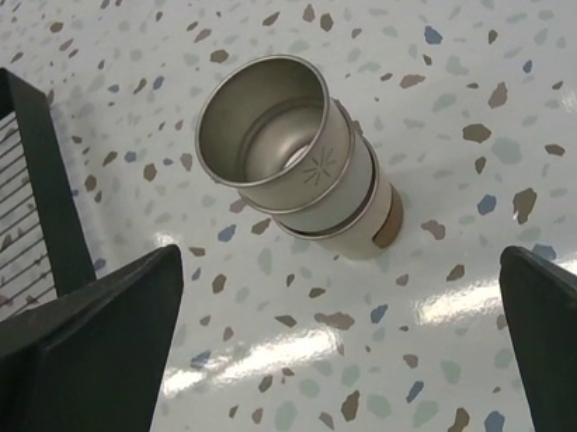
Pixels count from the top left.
Query: Which is the more faraway one, the spot at pixel (237, 105) or the spot at pixel (480, 62)? Use a full sentence.
Result: Of the pair the spot at pixel (237, 105) and the spot at pixel (480, 62), the one farther out is the spot at pixel (480, 62).
Query: Checking: how far is the spot at pixel (139, 68) from the spot at pixel (212, 45)? Use a full sentence.
Result: The Euclidean distance from the spot at pixel (139, 68) to the spot at pixel (212, 45) measures 9 cm.
Query: Give me the range from the camera to the spot at pixel (98, 135). Use a full sentence.
Result: The distance between the camera and the spot at pixel (98, 135) comes out to 58 cm.
Query: Check if the spot at pixel (309, 314) is closer to camera than the spot at pixel (139, 68).
Result: yes
Query: How far from the camera would you say the spot at pixel (212, 45) is? Use a full sentence.
Result: In this image, the depth of the spot at pixel (212, 45) is roughly 55 cm.
Query: Guess how far the spot at pixel (452, 316) is from the lens. Use a full sentence.
Result: The spot at pixel (452, 316) appears at a camera distance of 37 cm.
Query: Can you estimate how far the spot at pixel (309, 314) is from the spot at pixel (480, 62)? Use a full sentence.
Result: The distance from the spot at pixel (480, 62) to the spot at pixel (309, 314) is 24 cm.
